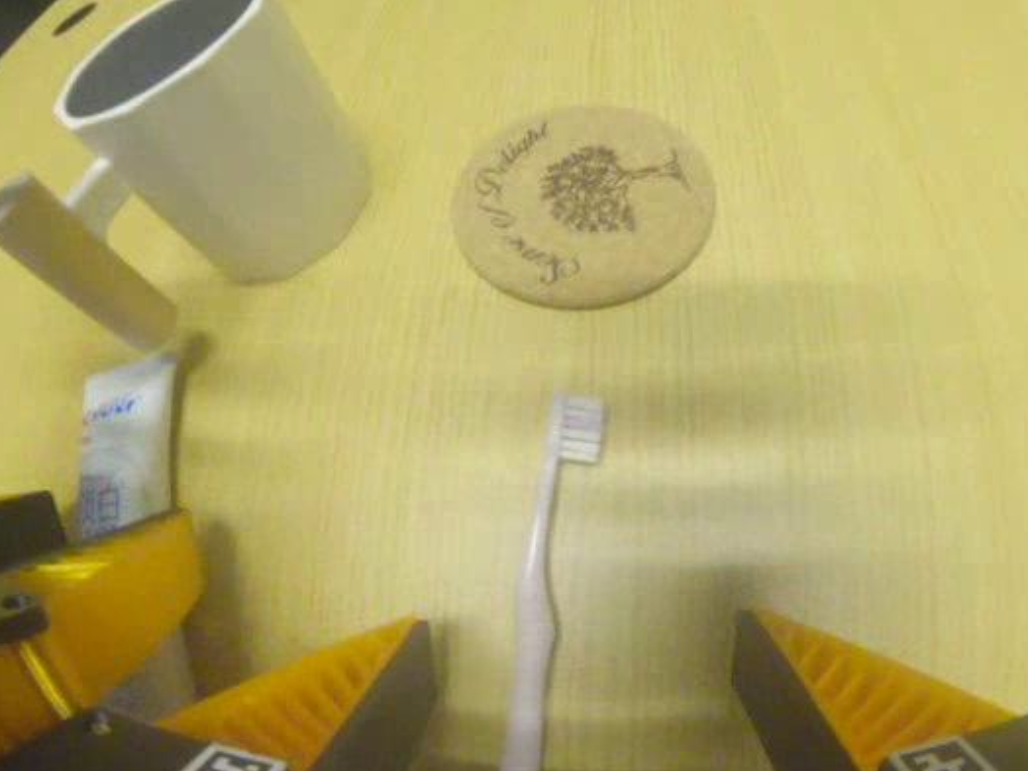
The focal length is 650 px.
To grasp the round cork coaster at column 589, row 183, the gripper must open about 86 millimetres.
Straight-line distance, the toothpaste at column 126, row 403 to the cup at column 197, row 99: 121 millimetres.
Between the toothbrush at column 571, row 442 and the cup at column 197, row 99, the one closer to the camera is the cup.
